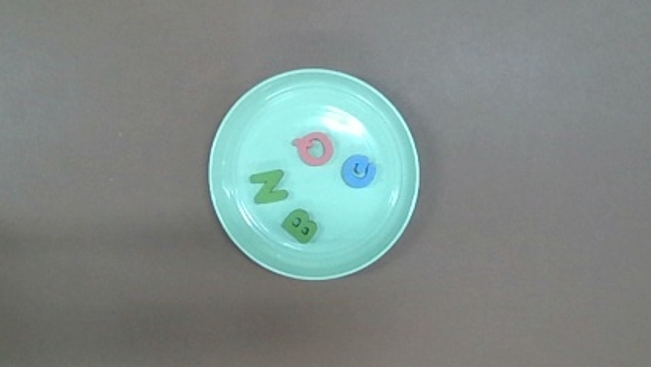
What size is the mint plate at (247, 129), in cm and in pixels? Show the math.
Real size ≈ 20.0 cm
Opposite edges: (208, 174), (420, 174)
Size in pixels = 420 − 208 = 212 px
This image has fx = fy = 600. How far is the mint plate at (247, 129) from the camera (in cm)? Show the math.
Depth = focal length × real size / size in pixels = 600 × 20.0 / 212 = 56.6 cm
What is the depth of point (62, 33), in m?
0.57
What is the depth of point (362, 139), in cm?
57.8
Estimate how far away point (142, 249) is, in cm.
60.4
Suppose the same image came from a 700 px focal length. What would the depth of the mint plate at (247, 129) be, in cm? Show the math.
Depth = focal length × real size / size in pixels = 700 × 20.0 / 212 = 66.0 cm
